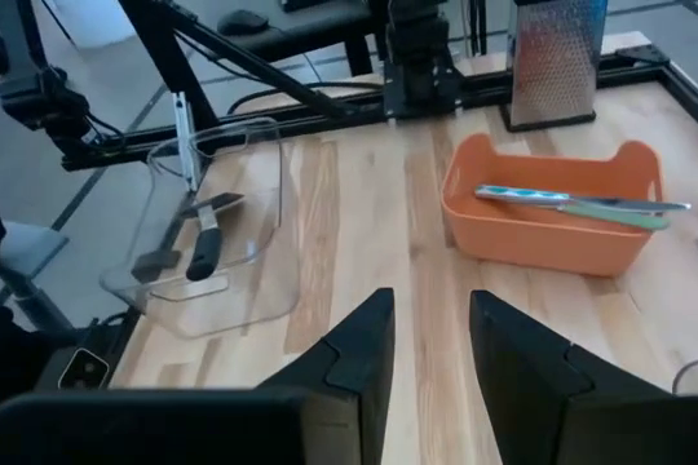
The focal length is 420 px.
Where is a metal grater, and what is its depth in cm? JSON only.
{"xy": [557, 58], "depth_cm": 55.1}
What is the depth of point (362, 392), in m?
0.061
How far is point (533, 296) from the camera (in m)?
0.423
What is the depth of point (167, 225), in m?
0.595
